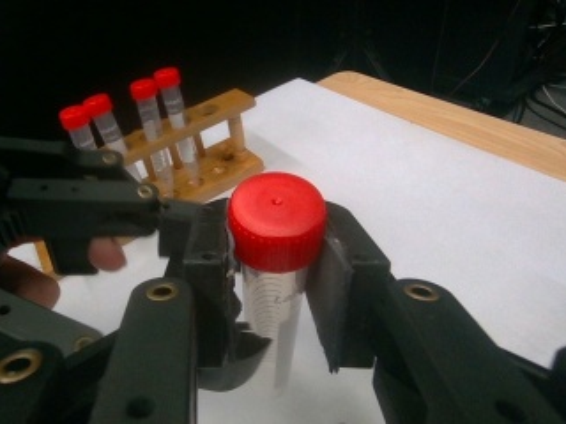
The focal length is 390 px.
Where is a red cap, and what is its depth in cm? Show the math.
Position in the image: (276, 204)
Edges: (277, 174), (277, 271)
Apparent size = 271 - 174 = 97 px
True size ≈ 1.9 cm
Distance from the camera = focal length · true size / apparent size = 390 · 1.9 / 97 = 7.6 cm
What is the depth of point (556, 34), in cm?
141.1
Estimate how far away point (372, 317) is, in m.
0.070
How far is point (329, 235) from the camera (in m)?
0.076
